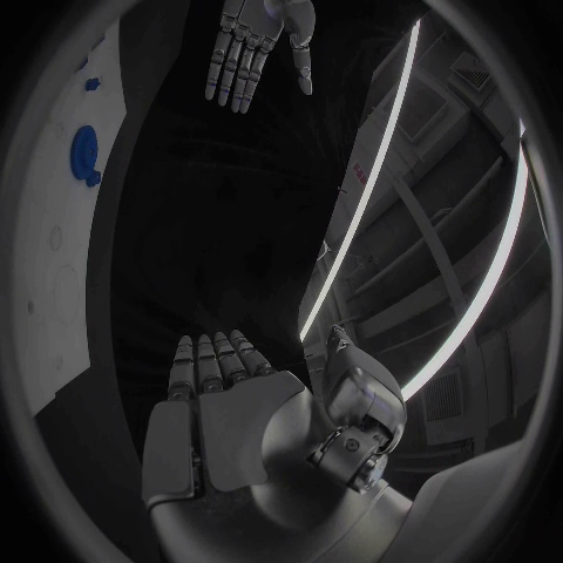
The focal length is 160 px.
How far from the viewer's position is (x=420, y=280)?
6.293 feet

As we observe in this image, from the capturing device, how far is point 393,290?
2.378m
